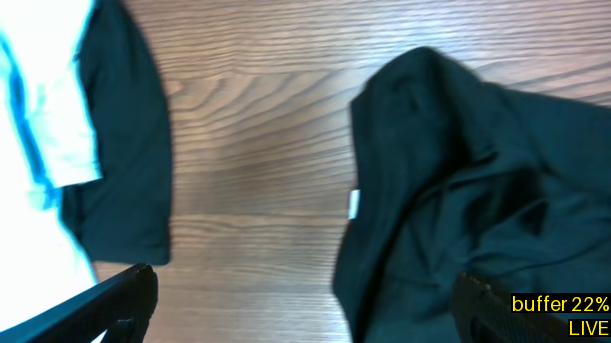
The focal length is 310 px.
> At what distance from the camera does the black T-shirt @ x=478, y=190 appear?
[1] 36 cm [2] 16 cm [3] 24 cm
[3]
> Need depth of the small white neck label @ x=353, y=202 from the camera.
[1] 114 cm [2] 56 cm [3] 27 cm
[3]
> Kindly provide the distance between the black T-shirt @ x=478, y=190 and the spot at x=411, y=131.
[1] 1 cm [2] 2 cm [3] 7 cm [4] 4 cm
[3]
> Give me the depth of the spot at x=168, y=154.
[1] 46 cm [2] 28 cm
[2]
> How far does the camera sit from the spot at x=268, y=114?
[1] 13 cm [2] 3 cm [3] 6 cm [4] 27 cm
[4]
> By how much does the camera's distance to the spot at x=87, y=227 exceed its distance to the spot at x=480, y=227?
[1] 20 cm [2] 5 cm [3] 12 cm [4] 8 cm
[2]
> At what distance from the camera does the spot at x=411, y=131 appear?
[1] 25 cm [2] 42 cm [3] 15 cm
[1]
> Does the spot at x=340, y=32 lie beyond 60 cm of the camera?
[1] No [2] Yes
[1]
